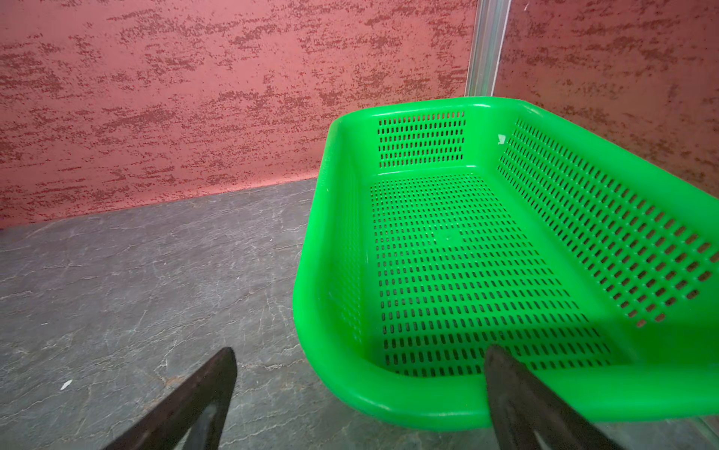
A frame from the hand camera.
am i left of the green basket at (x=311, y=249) no
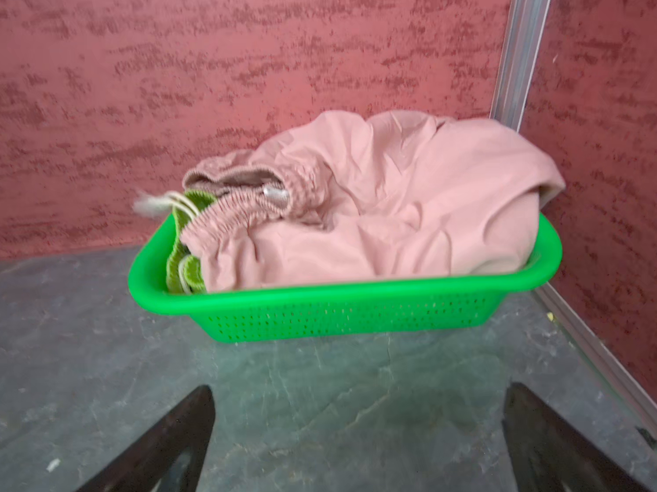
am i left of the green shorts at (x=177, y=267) no
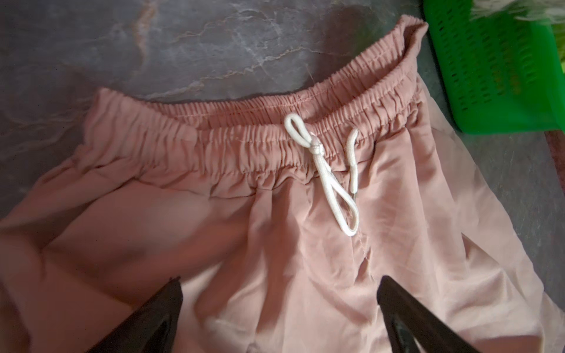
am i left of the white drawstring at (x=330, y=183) yes
